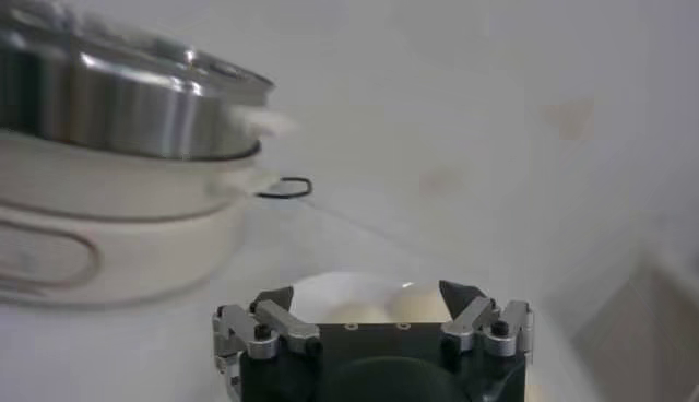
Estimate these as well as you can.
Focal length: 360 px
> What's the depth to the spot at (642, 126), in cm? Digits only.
54.6
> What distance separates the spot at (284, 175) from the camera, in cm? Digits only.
71.3
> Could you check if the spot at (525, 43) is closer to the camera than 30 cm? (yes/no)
no
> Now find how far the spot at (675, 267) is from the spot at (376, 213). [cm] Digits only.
49.0
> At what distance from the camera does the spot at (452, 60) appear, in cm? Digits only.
60.0
